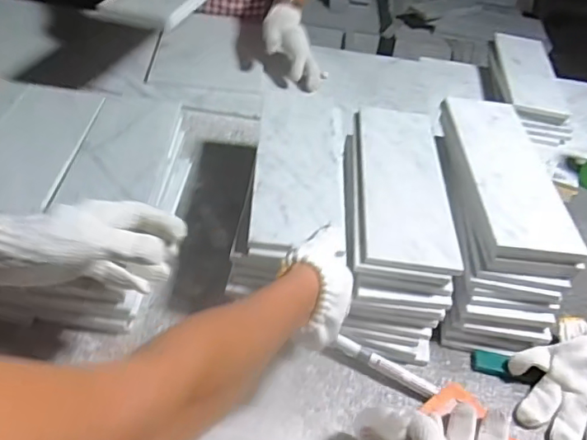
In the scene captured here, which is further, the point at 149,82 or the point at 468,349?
the point at 149,82

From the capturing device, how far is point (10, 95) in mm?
704

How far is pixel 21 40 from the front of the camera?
952mm

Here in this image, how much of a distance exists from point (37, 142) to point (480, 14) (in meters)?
1.880

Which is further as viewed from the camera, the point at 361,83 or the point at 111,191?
the point at 361,83

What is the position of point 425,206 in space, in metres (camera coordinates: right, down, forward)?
(0.155, -0.016, 0.618)

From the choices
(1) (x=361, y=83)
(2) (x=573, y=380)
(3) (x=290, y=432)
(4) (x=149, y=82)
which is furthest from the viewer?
(1) (x=361, y=83)

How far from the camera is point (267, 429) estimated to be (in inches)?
20.37

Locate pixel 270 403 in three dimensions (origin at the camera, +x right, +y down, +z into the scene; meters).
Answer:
(-0.023, 0.187, 0.538)

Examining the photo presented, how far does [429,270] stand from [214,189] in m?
0.353

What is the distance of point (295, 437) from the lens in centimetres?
51.7

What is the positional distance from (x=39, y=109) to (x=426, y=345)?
56.9cm

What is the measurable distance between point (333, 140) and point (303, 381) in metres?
0.306

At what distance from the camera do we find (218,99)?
0.926 metres

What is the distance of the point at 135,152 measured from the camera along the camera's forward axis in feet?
2.118

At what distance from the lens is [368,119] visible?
734mm

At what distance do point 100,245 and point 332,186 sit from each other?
28.5 centimetres

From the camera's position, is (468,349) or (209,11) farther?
(209,11)

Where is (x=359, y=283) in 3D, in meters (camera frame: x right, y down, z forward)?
(0.071, 0.068, 0.569)

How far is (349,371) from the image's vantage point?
1.920 ft

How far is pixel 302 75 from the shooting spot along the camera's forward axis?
3.152 ft

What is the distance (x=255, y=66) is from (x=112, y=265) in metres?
0.626

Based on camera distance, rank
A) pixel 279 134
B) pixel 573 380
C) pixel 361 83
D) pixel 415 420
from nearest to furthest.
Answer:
pixel 415 420
pixel 573 380
pixel 279 134
pixel 361 83
